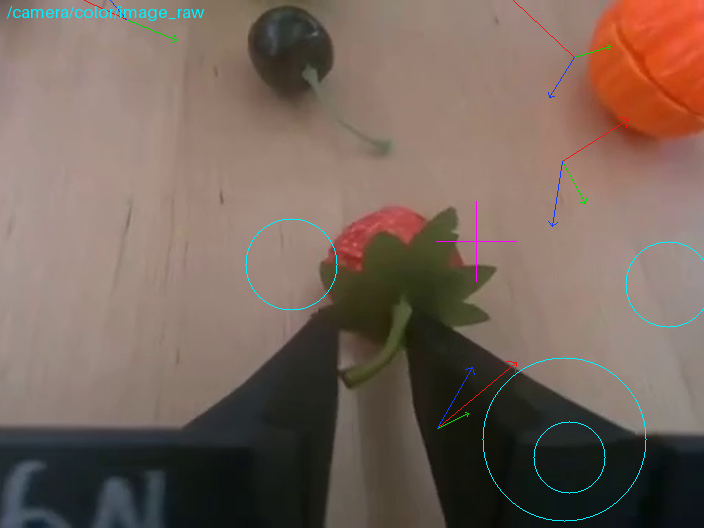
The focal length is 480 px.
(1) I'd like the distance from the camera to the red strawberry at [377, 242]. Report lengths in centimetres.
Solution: 10.2
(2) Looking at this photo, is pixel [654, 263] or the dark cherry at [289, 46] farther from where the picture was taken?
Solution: pixel [654, 263]
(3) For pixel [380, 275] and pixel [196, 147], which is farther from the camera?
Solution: pixel [196, 147]
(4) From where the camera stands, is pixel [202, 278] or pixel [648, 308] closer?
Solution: pixel [202, 278]
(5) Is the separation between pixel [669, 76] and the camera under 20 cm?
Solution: yes
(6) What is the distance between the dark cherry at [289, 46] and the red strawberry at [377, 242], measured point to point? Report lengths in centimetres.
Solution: 7.0
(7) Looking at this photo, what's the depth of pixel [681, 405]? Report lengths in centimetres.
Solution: 13.4
